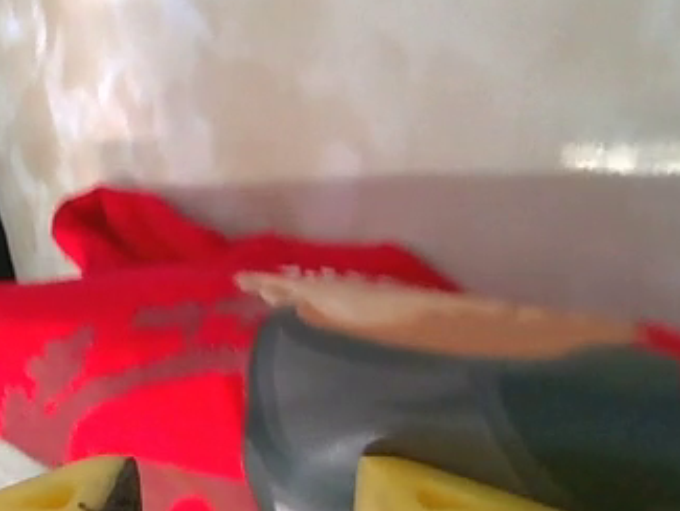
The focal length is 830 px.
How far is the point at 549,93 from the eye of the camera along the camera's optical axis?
13.0 centimetres

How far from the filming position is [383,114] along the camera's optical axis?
157 millimetres

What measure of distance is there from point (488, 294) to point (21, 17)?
202 mm

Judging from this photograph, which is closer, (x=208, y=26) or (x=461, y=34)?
(x=461, y=34)

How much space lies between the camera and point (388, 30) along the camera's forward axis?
15.1 cm

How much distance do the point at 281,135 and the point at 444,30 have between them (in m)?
0.05

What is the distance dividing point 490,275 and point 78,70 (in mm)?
159

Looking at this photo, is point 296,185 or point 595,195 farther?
point 296,185

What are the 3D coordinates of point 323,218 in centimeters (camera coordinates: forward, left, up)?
(17.7, 0.4, 0.8)

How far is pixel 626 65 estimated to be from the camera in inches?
4.74

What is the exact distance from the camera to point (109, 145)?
243mm

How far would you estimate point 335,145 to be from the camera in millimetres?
168

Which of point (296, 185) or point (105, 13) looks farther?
point (105, 13)

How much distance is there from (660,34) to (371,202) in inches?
2.57

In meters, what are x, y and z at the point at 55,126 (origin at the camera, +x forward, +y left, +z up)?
(0.268, 0.097, 0.043)

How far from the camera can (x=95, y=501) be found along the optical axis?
78mm

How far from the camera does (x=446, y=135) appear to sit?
14.7cm
